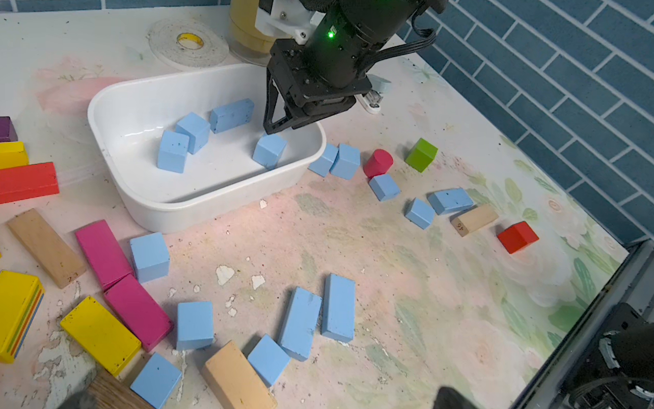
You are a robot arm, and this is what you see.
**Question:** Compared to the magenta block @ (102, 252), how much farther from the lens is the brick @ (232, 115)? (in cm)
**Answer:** 13.9cm

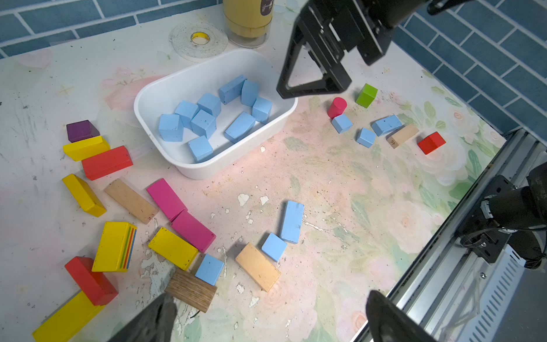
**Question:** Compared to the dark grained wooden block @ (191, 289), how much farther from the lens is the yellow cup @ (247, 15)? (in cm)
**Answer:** 17.1cm

